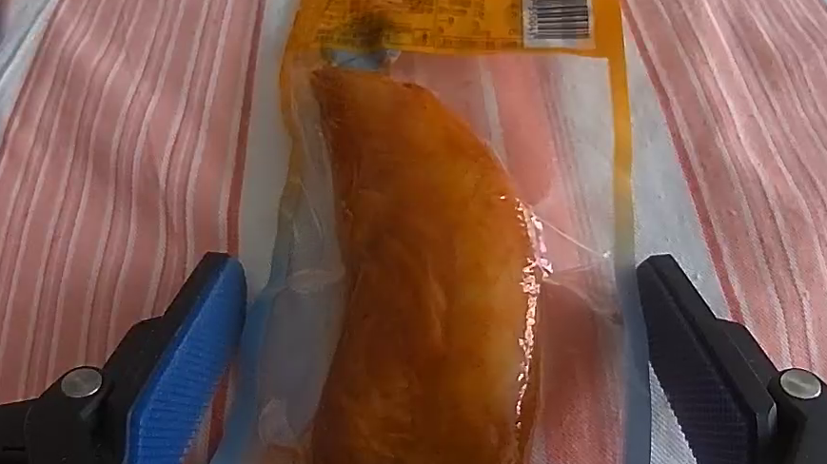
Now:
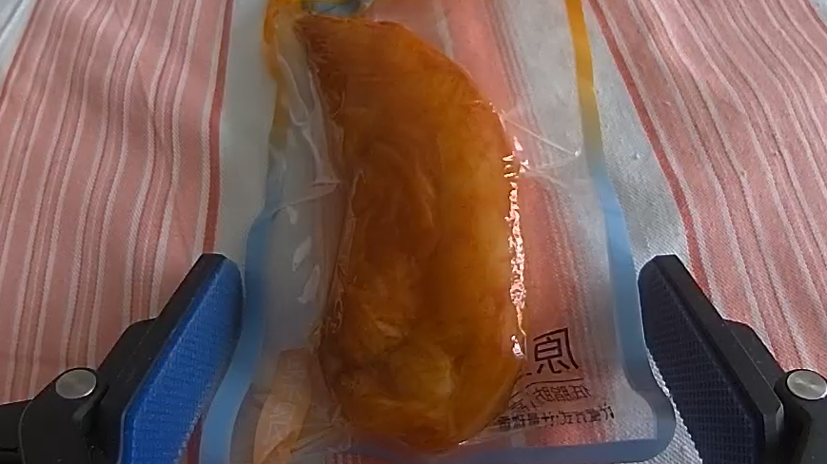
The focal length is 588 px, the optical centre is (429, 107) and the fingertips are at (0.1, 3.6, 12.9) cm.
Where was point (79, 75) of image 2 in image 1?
[85, 133]
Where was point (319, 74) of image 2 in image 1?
[332, 142]
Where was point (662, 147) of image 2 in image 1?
[725, 267]
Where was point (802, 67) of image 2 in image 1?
out of view
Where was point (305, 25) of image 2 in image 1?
[322, 78]
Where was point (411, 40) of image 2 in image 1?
[437, 111]
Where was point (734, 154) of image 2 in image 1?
[797, 273]
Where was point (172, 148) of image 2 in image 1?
[186, 237]
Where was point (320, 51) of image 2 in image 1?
[335, 114]
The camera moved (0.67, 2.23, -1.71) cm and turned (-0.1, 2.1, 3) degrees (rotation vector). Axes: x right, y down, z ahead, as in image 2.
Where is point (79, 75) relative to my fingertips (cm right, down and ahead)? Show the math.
In image 1: (85, 133)
Lens distortion: too large to triangulate
Estimated depth ≈ 15.8 cm
Right of the camera ≈ -10.8 cm
Down from the camera ≈ -1.0 cm
From the fingertips = (right, down, depth) - fingertips = (-10.8, -1.0, 15.8) - (0.1, 3.6, 12.9) = (-10.9, -4.6, 2.9) cm
Would closing now pinch that exact spot? no
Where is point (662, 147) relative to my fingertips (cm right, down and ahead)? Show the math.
In image 1: (725, 267)
Lens distortion: too large to triangulate
Estimated depth ≈ 13.8 cm
Right of the camera ≈ 5.8 cm
Down from the camera ≈ 1.0 cm
From the fingertips = (right, down, depth) - fingertips = (5.8, 1.0, 13.8) - (0.1, 3.6, 12.9) = (5.7, -2.6, 0.9) cm
Would closing now pinch that exact spot? no
